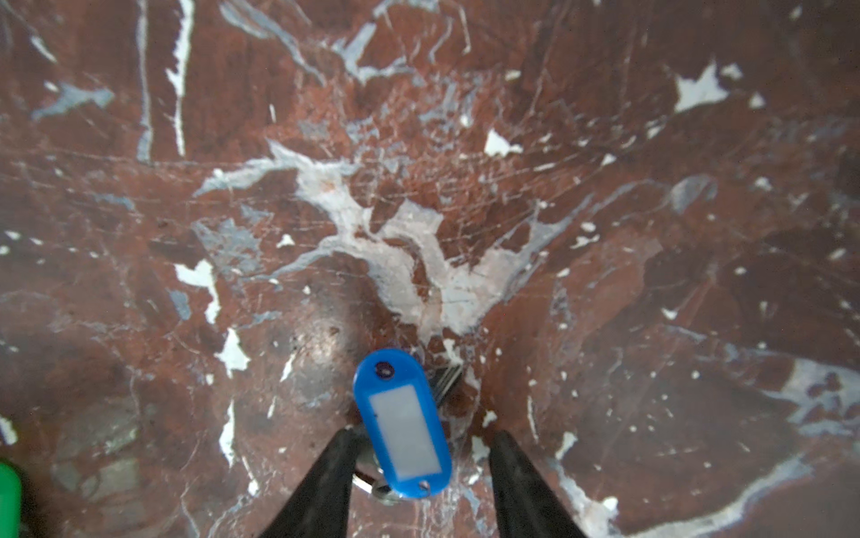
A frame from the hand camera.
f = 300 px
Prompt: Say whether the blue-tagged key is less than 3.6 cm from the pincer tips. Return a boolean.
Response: true

